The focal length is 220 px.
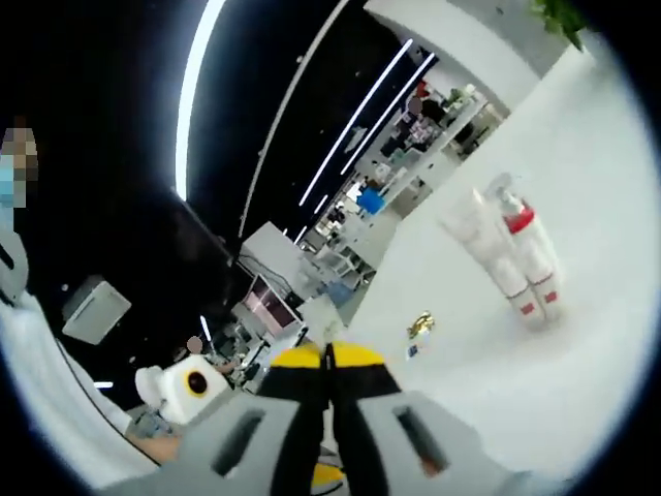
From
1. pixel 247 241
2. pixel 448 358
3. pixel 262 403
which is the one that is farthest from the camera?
pixel 247 241

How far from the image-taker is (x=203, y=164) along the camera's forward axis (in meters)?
2.349

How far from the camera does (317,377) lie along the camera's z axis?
7.6cm

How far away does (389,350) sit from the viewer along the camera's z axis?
42.9cm

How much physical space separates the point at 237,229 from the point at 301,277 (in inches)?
70.77

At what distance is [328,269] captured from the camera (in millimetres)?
4014

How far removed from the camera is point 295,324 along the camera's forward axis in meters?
0.752

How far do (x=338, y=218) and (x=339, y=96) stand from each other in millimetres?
3222

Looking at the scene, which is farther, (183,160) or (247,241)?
(247,241)

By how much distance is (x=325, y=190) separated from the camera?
19.460ft

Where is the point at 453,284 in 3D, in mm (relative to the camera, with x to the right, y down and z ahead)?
(265, 81, 398)

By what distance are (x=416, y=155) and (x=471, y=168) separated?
9.135ft

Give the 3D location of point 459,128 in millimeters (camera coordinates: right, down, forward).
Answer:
(1383, -1249, 1732)

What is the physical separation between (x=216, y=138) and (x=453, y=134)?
107.52 inches

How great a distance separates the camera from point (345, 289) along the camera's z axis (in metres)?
3.782

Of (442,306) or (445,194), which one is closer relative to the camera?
(442,306)

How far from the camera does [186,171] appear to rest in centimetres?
177.8

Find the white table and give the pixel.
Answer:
(589, 165)
